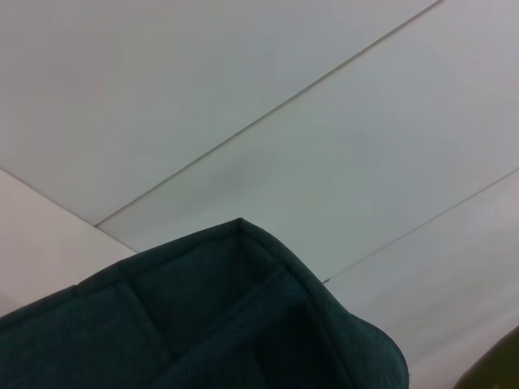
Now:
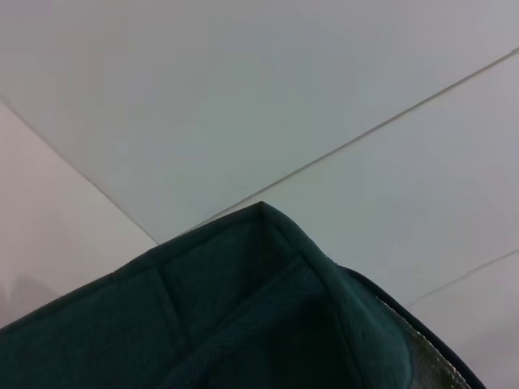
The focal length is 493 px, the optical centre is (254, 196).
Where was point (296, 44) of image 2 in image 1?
out of view
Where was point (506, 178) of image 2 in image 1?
[459, 124]
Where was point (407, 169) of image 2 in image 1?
[354, 124]
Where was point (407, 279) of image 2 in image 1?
[365, 233]
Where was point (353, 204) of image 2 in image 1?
[299, 165]
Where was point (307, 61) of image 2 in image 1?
[228, 14]
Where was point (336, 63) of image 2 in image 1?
[262, 14]
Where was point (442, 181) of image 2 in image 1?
[392, 132]
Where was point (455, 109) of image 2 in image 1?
[399, 56]
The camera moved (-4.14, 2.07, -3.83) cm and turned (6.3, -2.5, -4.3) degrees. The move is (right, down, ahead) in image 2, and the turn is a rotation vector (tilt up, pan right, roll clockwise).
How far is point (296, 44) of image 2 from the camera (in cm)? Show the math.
Match in image 1: out of view, so can't triangulate
Estimated depth ~ 42.7 cm
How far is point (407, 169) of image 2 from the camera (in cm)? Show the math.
Match in image 1: (354, 124)
Lens distortion: small
Corrected for the turn = (354, 124) rotated by (-6.3, 2.5, 4.3) degrees = (379, 187)
Parallax in x = 379 - 407 = -28 px
Pixels from centre = 379 - 254 = 125 px
Depth = (focal length * move right - pixels from centre * move ahead) / parallax = (493 * (-4.14) - 125 * (-3.83)) / (-28) = (-2041.02 - (-478.75)) / (-28) = -1562.27 / (-28) = 55.8 cm
